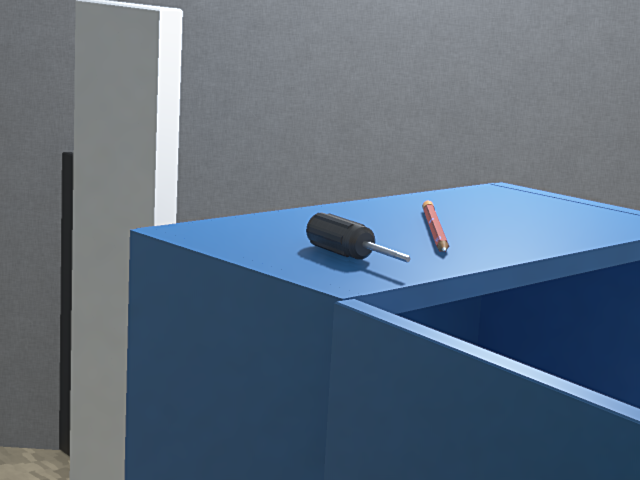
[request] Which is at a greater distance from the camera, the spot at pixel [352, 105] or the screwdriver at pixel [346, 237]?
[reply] Seen from the camera, of the spot at pixel [352, 105] and the screwdriver at pixel [346, 237] the further one is the spot at pixel [352, 105].
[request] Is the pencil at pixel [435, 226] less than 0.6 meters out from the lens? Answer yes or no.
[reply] No
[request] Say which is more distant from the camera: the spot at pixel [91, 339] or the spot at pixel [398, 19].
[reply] Between the spot at pixel [91, 339] and the spot at pixel [398, 19], the more distant from the lens is the spot at pixel [398, 19].
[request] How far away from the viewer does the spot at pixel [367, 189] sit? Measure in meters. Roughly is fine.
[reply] The scene depth at the spot at pixel [367, 189] is 3.6 meters.
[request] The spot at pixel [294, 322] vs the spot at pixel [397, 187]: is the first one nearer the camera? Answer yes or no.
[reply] Yes
